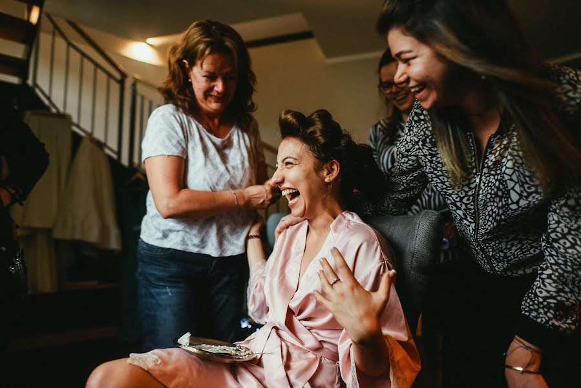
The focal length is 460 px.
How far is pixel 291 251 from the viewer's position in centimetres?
159

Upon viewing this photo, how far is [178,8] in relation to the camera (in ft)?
18.1

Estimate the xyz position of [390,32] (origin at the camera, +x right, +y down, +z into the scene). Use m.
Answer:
(0.26, -0.41, 1.17)

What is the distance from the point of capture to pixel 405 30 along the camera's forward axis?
3.69 feet

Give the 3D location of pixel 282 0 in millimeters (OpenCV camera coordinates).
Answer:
(-87, -2172, 5156)

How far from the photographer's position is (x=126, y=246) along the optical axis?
4.35 m

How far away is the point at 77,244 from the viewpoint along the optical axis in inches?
175

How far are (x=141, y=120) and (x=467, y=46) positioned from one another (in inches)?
210

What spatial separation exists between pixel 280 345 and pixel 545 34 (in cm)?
593

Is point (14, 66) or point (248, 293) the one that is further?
point (14, 66)

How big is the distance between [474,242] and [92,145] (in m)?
3.97

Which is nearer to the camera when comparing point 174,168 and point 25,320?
point 174,168

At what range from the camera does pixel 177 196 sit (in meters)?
1.54

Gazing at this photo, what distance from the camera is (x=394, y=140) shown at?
219cm

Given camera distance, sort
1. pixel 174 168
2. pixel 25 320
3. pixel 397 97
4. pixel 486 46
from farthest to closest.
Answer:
pixel 25 320, pixel 397 97, pixel 174 168, pixel 486 46

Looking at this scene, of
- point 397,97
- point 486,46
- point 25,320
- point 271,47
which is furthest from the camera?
point 271,47

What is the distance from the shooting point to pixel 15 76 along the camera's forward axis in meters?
4.41

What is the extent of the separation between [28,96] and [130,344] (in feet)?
8.86

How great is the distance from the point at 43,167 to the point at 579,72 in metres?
1.81

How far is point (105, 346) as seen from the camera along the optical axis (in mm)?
3914

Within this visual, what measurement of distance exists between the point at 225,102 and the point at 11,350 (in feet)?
10.6

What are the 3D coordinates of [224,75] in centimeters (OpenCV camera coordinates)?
(-24, -43, 169)

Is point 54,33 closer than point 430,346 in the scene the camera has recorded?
No
